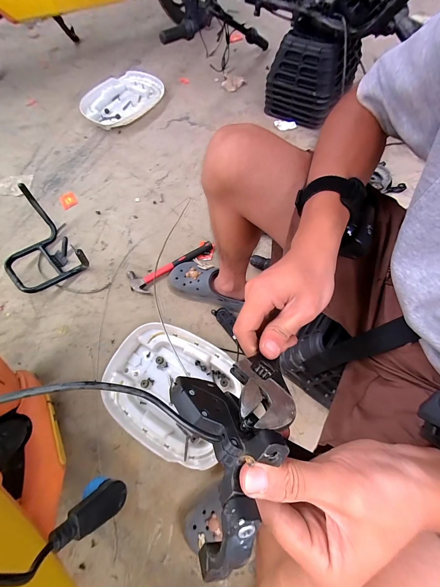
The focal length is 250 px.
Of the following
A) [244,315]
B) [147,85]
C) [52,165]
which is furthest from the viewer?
[147,85]

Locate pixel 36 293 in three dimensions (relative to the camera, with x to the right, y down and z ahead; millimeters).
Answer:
(-568, 0, 760)

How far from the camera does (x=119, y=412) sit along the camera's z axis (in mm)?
599

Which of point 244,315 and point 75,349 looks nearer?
point 244,315

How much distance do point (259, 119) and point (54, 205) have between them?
35.29 inches

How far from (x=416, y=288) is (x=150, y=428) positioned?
1.953 feet

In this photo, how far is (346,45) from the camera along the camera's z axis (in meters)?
0.750

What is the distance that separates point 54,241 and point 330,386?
932mm

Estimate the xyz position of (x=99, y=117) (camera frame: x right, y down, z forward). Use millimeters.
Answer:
(-522, -760, 1061)

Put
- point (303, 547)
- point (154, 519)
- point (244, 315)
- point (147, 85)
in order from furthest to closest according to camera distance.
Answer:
point (147, 85) > point (154, 519) > point (244, 315) > point (303, 547)

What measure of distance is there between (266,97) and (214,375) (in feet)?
3.501

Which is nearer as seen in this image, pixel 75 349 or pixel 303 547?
pixel 303 547

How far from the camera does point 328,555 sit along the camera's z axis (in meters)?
0.138

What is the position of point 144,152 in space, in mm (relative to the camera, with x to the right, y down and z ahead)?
(-300, -562, 976)

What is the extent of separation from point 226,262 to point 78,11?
1607mm

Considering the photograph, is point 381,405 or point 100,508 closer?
point 100,508

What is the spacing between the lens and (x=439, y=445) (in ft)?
0.642

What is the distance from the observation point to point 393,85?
0.239 metres

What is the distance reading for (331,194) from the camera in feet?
0.826

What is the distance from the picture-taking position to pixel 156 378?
64.7 cm

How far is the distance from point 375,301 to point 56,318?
81.3 cm

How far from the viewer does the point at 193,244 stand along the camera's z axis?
31.53 inches

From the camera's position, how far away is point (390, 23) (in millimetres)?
690
